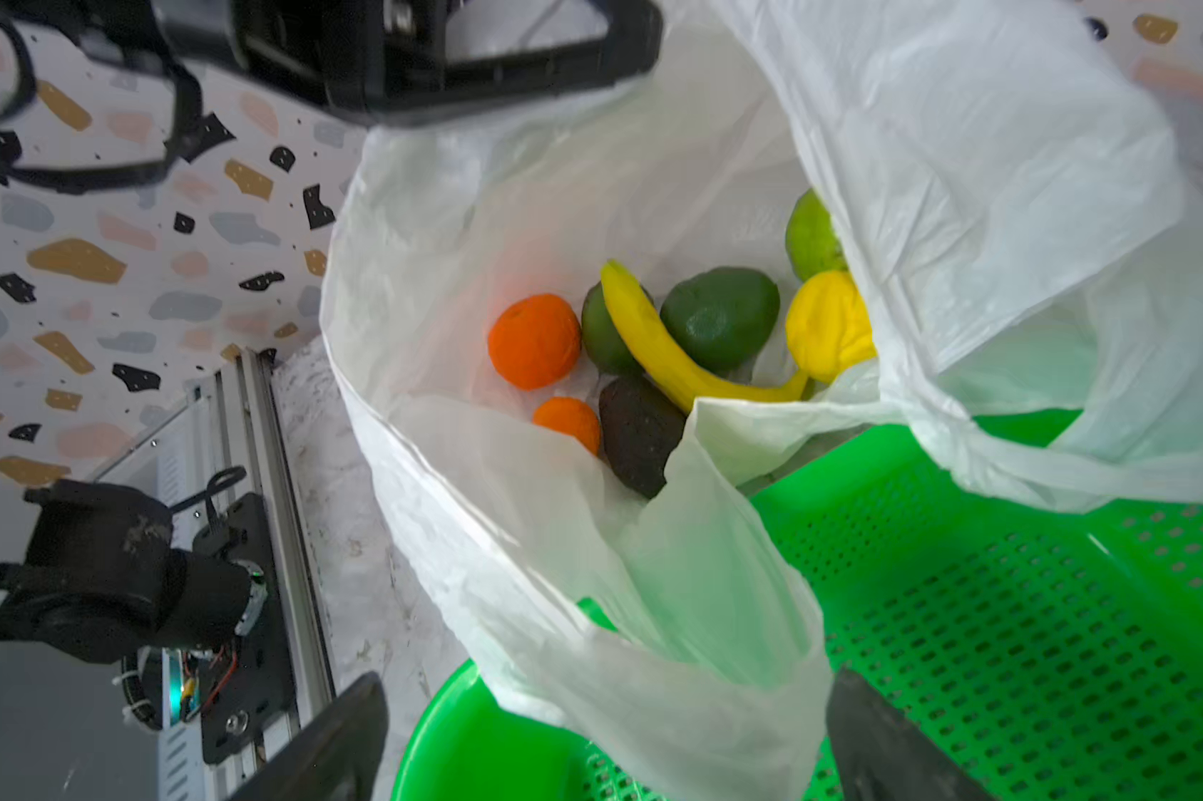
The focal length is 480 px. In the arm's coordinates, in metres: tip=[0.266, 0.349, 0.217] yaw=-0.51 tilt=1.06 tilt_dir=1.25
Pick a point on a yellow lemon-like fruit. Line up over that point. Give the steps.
Yellow lemon-like fruit: at (825, 322)
Spot straight below the gripper: (720, 726)
Error right in the image ≈ 0.091 m
Error up in the image ≈ 0.183 m
Image right, in the arm's axes = (cos(yaw), sin(yaw)) = (cos(-0.51), sin(-0.51)) = (0.873, -0.488)
Image up, in the arm's axes = (-sin(yaw), cos(yaw)) = (0.488, 0.873)
Move = error right * image right + error up * image up = 0.091 * (0.873, -0.488) + 0.183 * (0.488, 0.873) = (0.169, 0.115) m
New position = tip + move = (0.266, 0.349) + (0.169, 0.115) = (0.435, 0.464) m
Length of the move = sqrt(0.169^2 + 0.115^2) = 0.204 m
Lined up before moving (within 0.02 m)? 0.204 >= 0.02, so no
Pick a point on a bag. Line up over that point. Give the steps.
Bag: at (1057, 280)
Spot straight below the gripper: (720, 726)
Error right in the image ≈ 0.126 m
Error up in the image ≈ 0.094 m
Image right, in the arm's axes = (cos(yaw), sin(yaw)) = (cos(-0.51), sin(-0.51)) = (0.873, -0.488)
Image up, in the arm's axes = (-sin(yaw), cos(yaw)) = (0.488, 0.873)
Move = error right * image right + error up * image up = 0.126 * (0.873, -0.488) + 0.094 * (0.488, 0.873) = (0.156, 0.021) m
New position = tip + move = (0.266, 0.349) + (0.156, 0.021) = (0.422, 0.370) m
Length of the move = sqrt(0.156^2 + 0.021^2) = 0.157 m
Lined up before moving (within 0.02 m)? 0.157 >= 0.02, so no
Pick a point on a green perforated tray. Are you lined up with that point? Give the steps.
Green perforated tray: at (1086, 651)
Spot straight below the gripper: (720, 726)
Error right in the image ≈ 0.169 m
Error up in the image ≈ 0.024 m
Image right, in the arm's axes = (cos(yaw), sin(yaw)) = (cos(-0.51), sin(-0.51)) = (0.873, -0.488)
Image up, in the arm's axes = (-sin(yaw), cos(yaw)) = (0.488, 0.873)
Move = error right * image right + error up * image up = 0.169 * (0.873, -0.488) + 0.024 * (0.488, 0.873) = (0.159, -0.062) m
New position = tip + move = (0.266, 0.349) + (0.159, -0.062) = (0.425, 0.287) m
Length of the move = sqrt(0.159^2 + (-0.062)^2) = 0.171 m
Lined up (within 0.02 m)? 0.171 >= 0.02, so no
